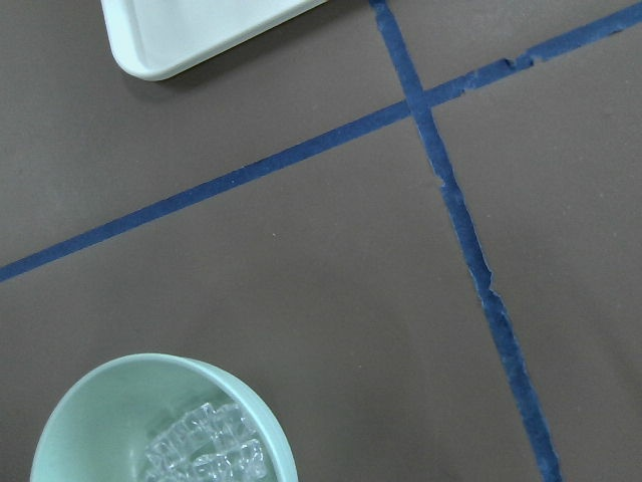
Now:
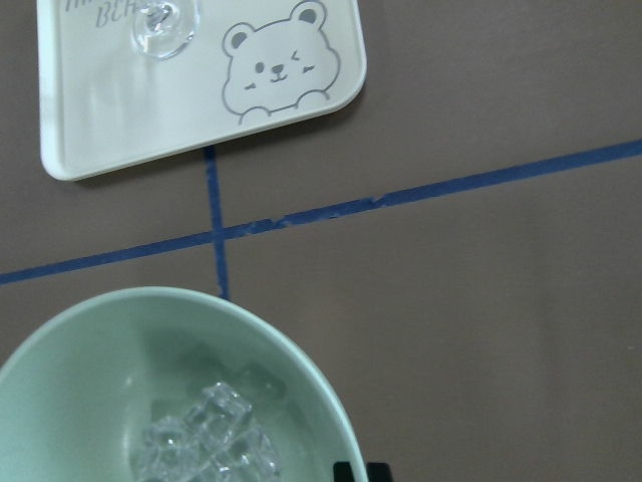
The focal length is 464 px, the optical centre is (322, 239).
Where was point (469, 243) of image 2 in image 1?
out of view
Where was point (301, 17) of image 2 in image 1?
out of view
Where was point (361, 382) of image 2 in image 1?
out of view
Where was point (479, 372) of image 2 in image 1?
out of view
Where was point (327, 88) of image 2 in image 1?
out of view
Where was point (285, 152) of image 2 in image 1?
out of view
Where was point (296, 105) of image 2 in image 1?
out of view
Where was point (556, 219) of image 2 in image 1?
out of view
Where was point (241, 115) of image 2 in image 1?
out of view
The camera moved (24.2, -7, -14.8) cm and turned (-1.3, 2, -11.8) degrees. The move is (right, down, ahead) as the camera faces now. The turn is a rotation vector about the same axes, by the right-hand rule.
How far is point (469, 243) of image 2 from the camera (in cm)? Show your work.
In image 1: out of view, so can't triangulate
Estimated depth ≈ 33.0 cm
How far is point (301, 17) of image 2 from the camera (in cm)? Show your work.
In image 1: out of view, so can't triangulate
Estimated depth ≈ 38.4 cm
